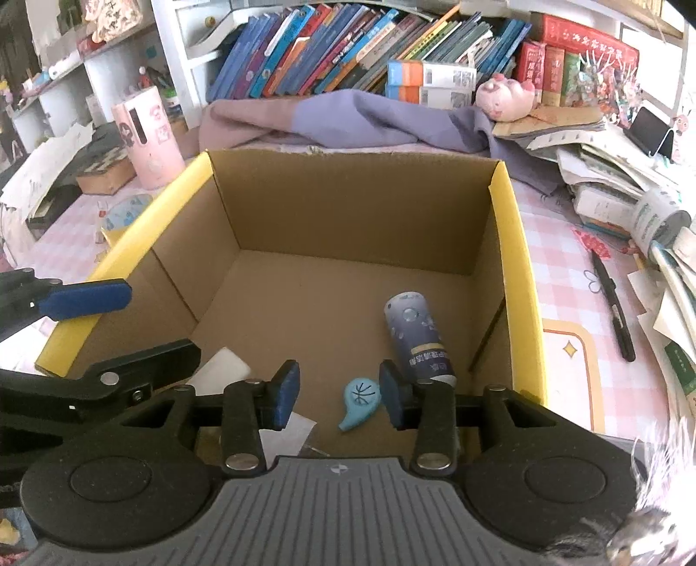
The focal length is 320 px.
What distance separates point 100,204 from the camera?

It's about 18.8 inches away.

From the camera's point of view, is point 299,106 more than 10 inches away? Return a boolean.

True

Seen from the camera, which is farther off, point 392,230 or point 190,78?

Point 190,78 is the more distant one.

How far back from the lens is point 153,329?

8.6 inches or so.

